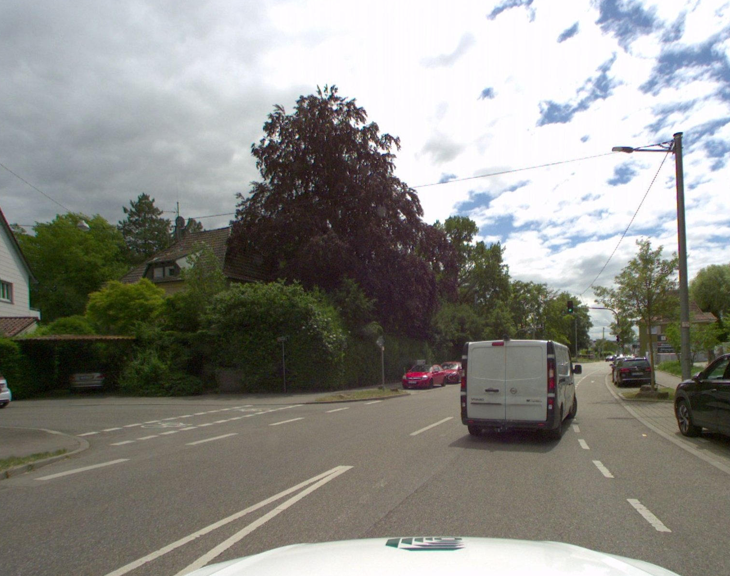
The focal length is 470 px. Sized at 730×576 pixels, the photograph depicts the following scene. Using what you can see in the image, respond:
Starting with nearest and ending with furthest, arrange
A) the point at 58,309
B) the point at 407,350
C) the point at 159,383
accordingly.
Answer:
the point at 159,383 → the point at 407,350 → the point at 58,309

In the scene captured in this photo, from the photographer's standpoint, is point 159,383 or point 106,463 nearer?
point 106,463

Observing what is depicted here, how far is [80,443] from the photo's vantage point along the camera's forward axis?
1090cm

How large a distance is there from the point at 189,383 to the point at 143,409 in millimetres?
4492

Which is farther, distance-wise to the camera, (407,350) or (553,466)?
(407,350)

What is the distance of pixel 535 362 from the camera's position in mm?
8179

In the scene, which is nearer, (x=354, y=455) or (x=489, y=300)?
(x=354, y=455)

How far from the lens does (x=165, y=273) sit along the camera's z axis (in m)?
35.0

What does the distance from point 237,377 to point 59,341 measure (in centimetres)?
752

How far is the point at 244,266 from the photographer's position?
112 ft

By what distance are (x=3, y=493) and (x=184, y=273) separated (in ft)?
72.7

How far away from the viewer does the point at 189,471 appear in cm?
699

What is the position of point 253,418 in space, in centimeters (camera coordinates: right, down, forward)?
(-338, 403, 1454)

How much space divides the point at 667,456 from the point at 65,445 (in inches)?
467

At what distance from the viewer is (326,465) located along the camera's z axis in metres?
6.79

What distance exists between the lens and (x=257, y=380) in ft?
76.7

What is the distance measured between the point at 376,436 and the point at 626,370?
17739 millimetres

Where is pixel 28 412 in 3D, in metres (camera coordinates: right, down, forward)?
(-11.42, 4.33, 16.98)

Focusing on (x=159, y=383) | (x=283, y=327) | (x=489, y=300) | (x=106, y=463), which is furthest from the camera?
(x=489, y=300)

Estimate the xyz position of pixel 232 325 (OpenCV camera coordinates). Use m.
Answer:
(-6.45, 1.93, 24.07)

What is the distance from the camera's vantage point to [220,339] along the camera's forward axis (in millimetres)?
23472

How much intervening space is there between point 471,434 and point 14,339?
24882 millimetres

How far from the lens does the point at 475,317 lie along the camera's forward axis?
45599 mm
